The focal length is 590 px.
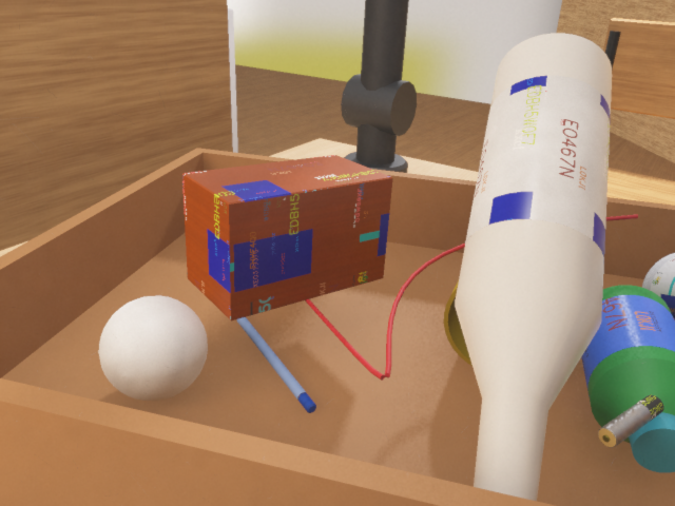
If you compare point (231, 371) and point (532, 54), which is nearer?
point (532, 54)

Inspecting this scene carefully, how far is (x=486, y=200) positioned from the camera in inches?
13.22

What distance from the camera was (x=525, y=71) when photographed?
0.374m

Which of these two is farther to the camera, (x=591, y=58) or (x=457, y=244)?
(x=457, y=244)

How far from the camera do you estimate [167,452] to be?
0.253 meters

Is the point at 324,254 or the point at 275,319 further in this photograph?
the point at 275,319

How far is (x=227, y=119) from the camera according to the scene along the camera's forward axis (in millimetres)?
1078

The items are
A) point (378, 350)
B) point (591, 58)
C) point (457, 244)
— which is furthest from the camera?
point (457, 244)

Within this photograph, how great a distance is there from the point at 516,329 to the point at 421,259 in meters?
0.292

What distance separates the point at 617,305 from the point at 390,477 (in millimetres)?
234

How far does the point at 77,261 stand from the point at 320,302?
193mm

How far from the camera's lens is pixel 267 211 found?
1.175 feet

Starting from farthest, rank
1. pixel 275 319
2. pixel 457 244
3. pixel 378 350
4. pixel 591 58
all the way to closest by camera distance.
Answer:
pixel 457 244
pixel 275 319
pixel 378 350
pixel 591 58

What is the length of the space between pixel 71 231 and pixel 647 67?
5.078ft

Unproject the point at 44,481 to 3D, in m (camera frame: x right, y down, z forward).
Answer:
(-0.141, 0.110, 0.284)

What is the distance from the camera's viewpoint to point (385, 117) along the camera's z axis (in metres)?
0.702

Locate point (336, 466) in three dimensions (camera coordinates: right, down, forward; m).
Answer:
(0.000, 0.087, 0.241)

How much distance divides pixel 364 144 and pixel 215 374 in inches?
16.45

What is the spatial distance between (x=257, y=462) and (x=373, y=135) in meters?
0.546

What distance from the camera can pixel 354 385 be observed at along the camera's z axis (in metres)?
0.401

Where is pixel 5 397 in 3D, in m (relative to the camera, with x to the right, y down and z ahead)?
(-0.151, 0.066, 0.269)

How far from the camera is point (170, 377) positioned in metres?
0.351

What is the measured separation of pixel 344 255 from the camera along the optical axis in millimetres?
409
